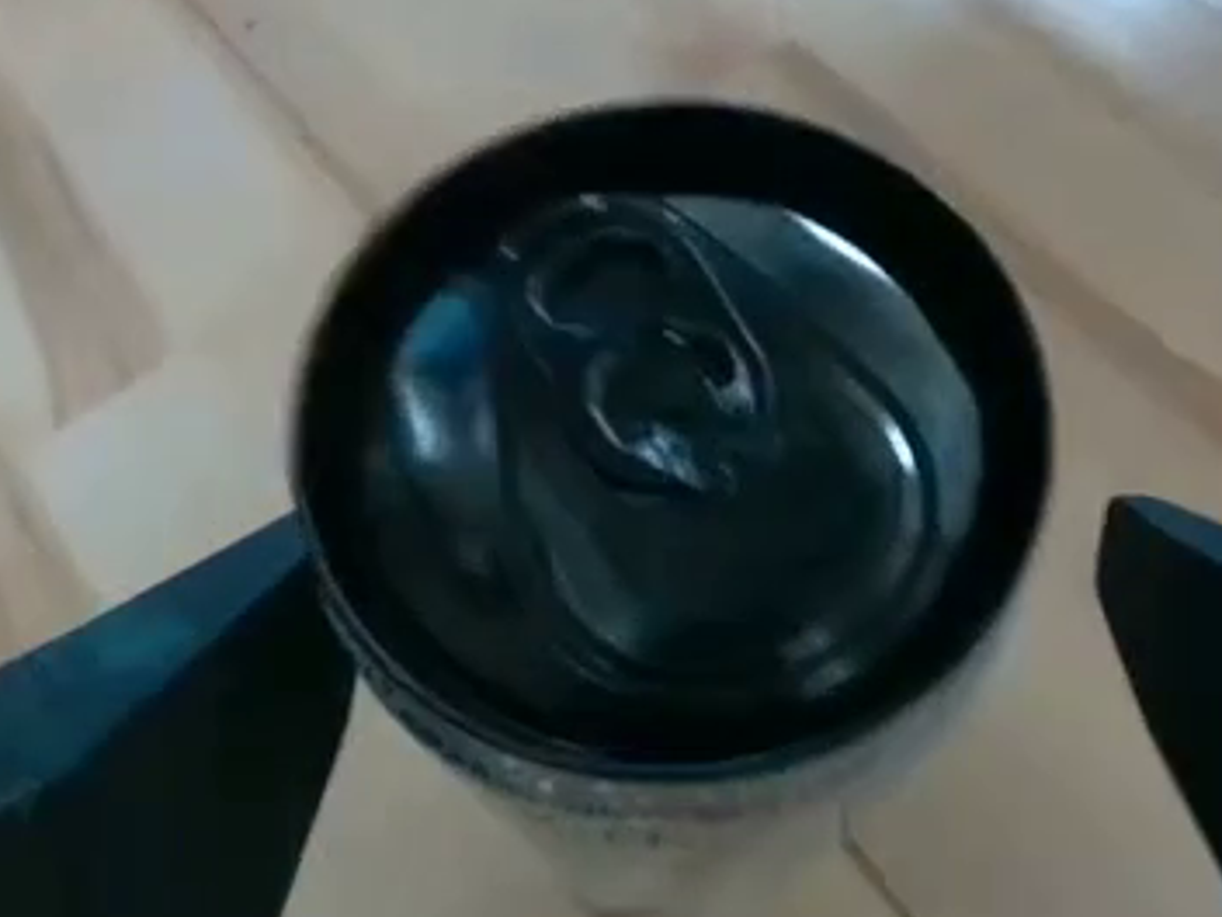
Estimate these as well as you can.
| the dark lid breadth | 51 millimeters |
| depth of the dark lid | 76 millimeters |
